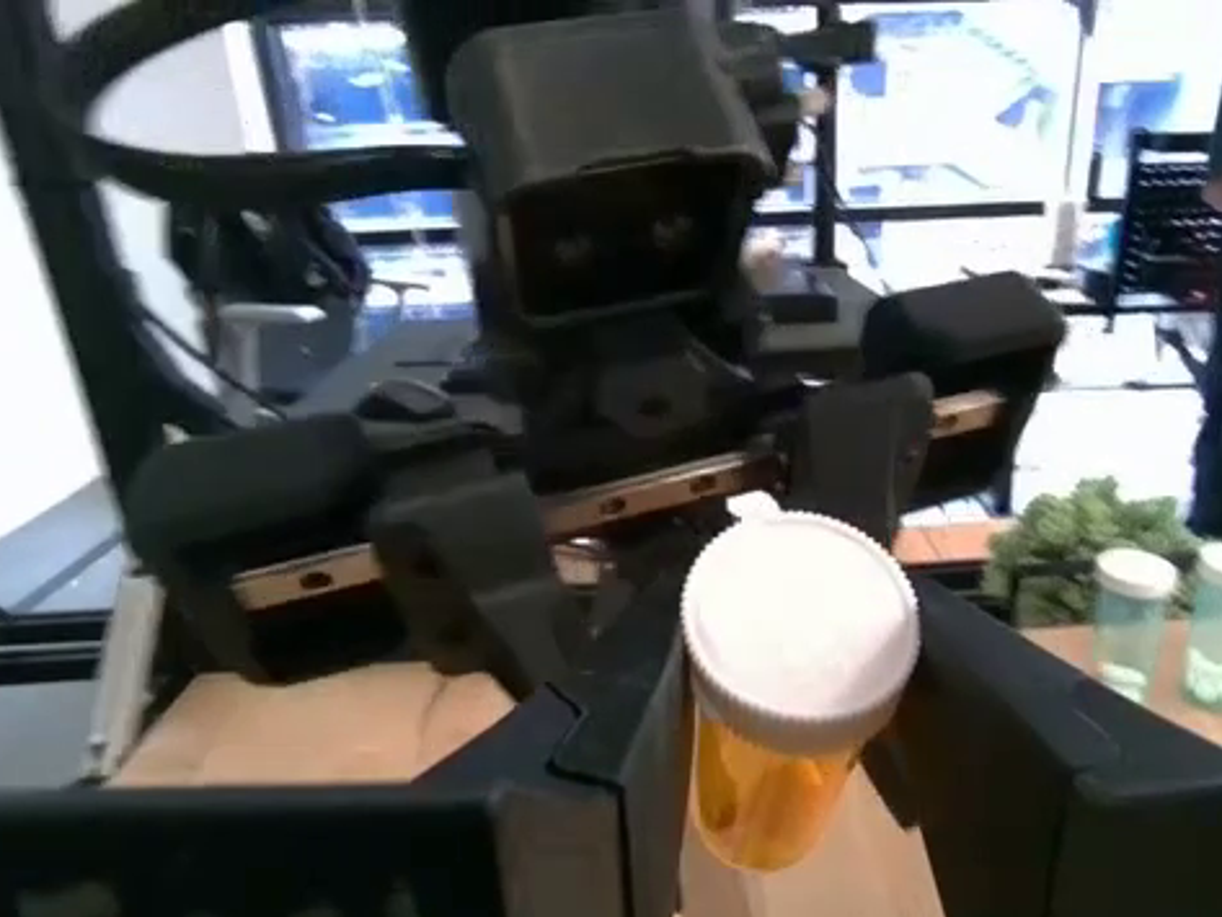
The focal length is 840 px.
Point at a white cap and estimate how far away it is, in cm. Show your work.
Position in the image: (799, 603)
Opposite edges: (800, 512), (800, 755)
Span in pixels = 755 - 512 = 243 px
True span ≈ 2.8 cm
Distance = focal length × true span / span in pixels = 840 × 2.8 / 243 = 9.7 cm
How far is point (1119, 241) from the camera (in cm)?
206.7
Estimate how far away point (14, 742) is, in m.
0.552
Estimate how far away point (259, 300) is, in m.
2.361
